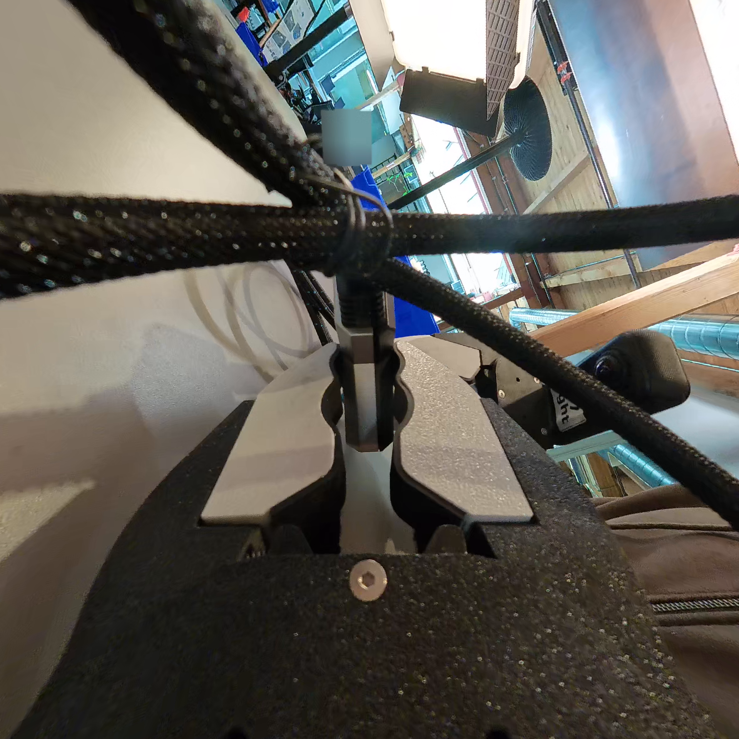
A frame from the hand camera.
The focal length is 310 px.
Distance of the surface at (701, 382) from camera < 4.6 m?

yes

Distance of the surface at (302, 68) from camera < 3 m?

no

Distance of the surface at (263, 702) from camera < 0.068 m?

yes

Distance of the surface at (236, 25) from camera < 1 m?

no

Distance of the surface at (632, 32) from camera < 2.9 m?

yes

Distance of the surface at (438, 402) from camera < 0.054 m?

no

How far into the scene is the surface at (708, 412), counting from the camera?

2.51 m

